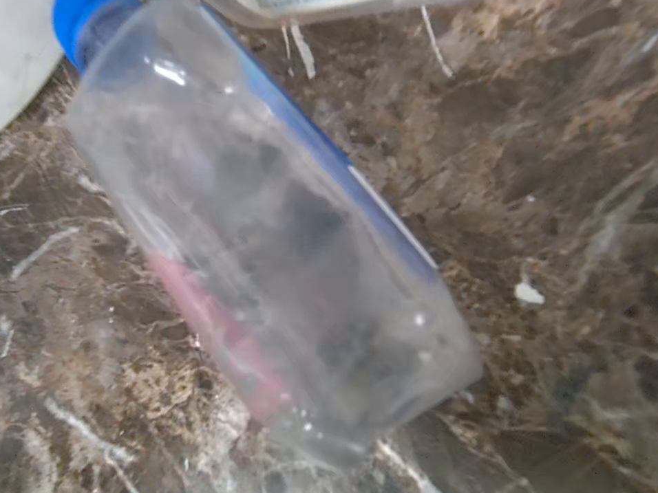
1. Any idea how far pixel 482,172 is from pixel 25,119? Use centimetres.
18.6 cm.
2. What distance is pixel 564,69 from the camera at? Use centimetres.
15.2 cm.
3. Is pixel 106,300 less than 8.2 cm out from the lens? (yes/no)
No.
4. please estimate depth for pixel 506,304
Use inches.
5.7 in.
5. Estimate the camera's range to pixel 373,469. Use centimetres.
14.3 cm.
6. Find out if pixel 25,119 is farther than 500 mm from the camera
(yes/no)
No.
